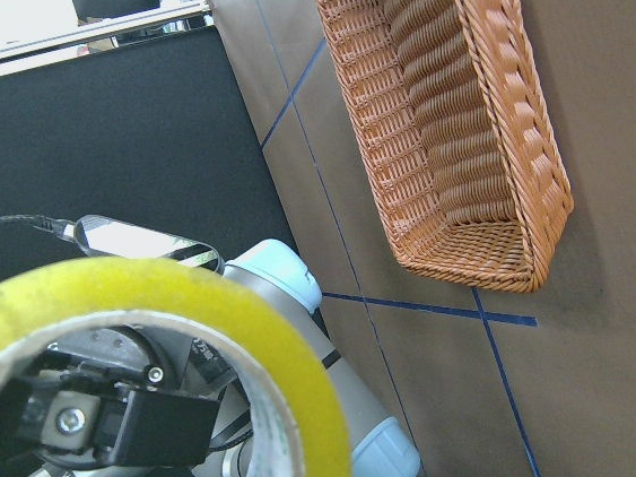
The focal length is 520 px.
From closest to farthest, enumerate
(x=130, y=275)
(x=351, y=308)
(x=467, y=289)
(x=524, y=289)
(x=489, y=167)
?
(x=130, y=275), (x=524, y=289), (x=489, y=167), (x=467, y=289), (x=351, y=308)

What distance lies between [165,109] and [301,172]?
1.576 feet

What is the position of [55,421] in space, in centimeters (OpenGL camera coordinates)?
(-9.5, -6.6, -18.6)

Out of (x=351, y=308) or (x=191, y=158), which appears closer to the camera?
(x=351, y=308)

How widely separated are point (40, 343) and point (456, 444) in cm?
77.7

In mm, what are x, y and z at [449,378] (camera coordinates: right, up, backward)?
(183, -195, -730)

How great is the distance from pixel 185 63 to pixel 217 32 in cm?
12.0

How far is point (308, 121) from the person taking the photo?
0.924 m

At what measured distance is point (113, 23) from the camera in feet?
4.167

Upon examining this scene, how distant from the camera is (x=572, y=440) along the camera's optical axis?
1.662ft

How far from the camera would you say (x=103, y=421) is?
194mm

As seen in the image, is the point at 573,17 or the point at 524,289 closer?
the point at 573,17

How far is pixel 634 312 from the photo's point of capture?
0.380m

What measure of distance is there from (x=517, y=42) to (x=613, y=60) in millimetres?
72

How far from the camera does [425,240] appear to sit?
1.877 feet

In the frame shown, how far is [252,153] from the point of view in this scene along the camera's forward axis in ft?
4.557

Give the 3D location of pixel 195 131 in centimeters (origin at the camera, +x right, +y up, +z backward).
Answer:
(-31.7, 27.8, -135.7)

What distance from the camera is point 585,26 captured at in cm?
33.8

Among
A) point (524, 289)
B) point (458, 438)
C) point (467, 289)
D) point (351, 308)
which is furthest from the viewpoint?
point (351, 308)

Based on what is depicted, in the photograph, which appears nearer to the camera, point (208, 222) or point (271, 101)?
point (271, 101)

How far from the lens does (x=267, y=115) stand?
1.185m

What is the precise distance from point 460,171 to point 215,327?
0.426 m

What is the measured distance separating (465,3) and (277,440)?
30.2cm
